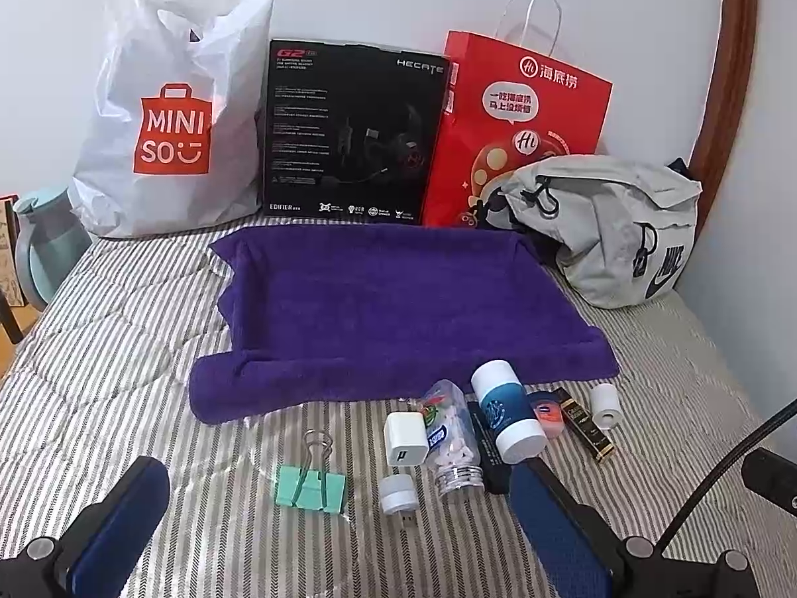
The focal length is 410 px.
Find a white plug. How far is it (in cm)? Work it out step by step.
Location: (404, 429)
Edges: (384, 439), (426, 439)
Size in pixels = 426 - 384 = 42 px
Actual size ≈ 2.8 cm
Depth = focal length * actual size / size in pixels = 410 * 2.8 / 42 = 27.3 cm
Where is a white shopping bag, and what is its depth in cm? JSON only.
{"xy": [168, 157], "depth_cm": 37.7}
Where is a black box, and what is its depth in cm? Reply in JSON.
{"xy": [352, 115], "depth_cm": 42.5}
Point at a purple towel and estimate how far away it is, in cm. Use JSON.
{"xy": [334, 312], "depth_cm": 37.7}
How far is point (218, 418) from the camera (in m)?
0.278
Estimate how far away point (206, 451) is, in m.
0.267
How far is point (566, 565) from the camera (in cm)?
7.0
